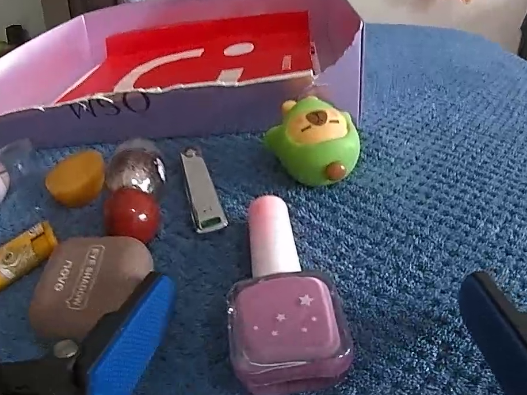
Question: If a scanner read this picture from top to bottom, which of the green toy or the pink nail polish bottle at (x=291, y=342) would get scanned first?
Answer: The green toy.

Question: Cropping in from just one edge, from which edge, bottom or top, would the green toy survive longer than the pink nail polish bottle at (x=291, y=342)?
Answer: Bottom.

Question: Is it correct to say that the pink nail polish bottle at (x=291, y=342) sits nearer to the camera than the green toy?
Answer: Yes.

